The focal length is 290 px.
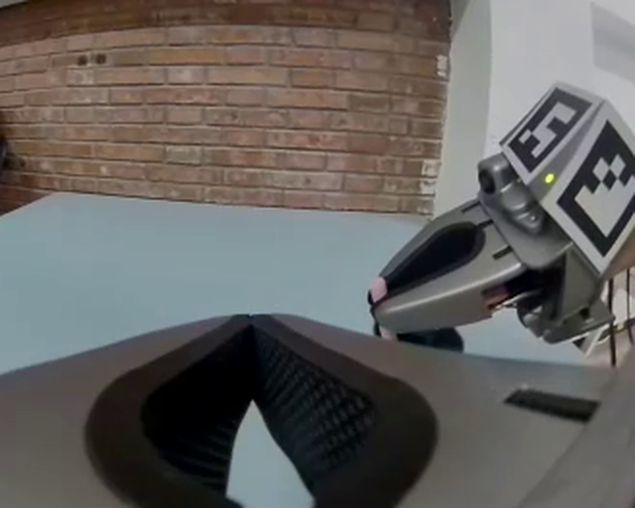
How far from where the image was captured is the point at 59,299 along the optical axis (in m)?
0.330

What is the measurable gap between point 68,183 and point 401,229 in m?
1.007

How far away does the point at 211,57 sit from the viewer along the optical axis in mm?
611

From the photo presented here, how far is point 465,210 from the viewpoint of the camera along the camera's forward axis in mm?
238

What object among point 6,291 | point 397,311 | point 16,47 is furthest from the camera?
point 16,47

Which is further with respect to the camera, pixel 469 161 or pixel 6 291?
pixel 469 161

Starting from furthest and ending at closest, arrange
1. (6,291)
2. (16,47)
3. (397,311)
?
(16,47) → (6,291) → (397,311)

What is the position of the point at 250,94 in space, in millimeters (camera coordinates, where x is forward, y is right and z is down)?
(676, -160, -418)

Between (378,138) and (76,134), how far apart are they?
90.8 centimetres

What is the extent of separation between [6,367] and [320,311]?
0.416 meters

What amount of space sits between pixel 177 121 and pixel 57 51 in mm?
471

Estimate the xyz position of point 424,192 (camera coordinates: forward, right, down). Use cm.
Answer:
(88.0, 32.4, -16.9)

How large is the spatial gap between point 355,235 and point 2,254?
766mm

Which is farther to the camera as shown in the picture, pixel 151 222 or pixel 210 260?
pixel 151 222

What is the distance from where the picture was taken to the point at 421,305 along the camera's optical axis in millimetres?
197

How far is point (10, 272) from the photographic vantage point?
0.331 meters

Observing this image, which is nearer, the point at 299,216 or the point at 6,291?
the point at 6,291

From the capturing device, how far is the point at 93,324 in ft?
1.044

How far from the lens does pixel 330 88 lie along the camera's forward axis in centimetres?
70.6

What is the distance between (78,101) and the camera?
57.8cm

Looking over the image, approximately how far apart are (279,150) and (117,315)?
1.917 feet

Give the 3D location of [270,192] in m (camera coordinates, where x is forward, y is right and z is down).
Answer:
(0.807, -0.129, -0.170)

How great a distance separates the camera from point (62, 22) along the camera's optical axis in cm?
45.1
